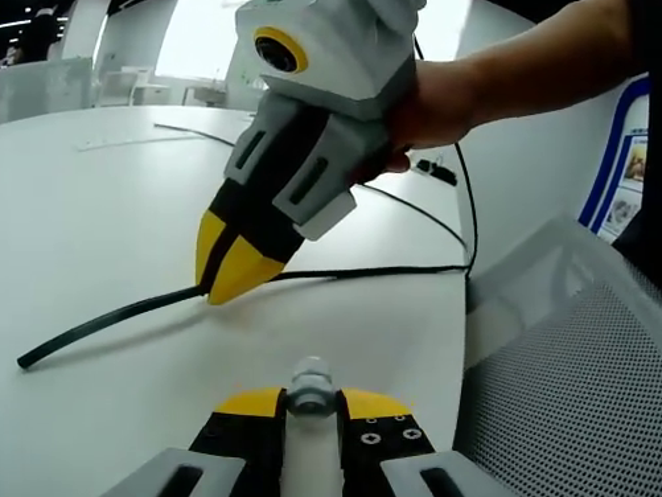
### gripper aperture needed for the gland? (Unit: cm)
~2.0 cm.

